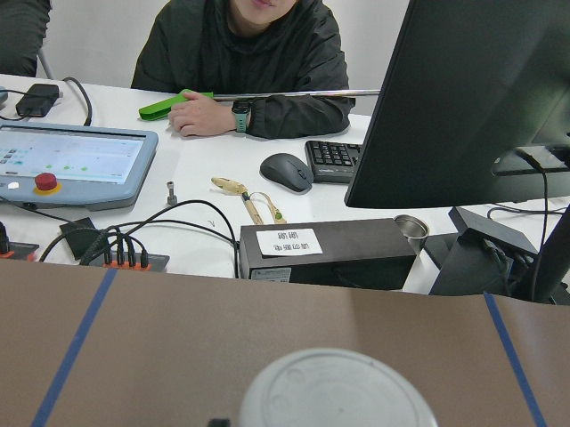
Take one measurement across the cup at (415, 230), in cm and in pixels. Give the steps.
Physical span: about 5.5 cm
Edge pixels: (405, 214), (424, 244)
Span in the image = sqrt((424 - 405)^2 + (244 - 214)^2) = 36 px
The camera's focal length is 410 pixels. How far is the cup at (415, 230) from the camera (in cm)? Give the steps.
Depth = focal length * physical span / span in the image = 410 * 5.5 / 36 = 62.6 cm
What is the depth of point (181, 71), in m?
0.963
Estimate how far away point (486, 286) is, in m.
0.562
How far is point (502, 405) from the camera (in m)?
0.355
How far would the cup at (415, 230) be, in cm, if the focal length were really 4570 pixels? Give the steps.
Depth = focal length * physical span / span in the image = 4570 * 5.5 / 36 = 698.2 cm
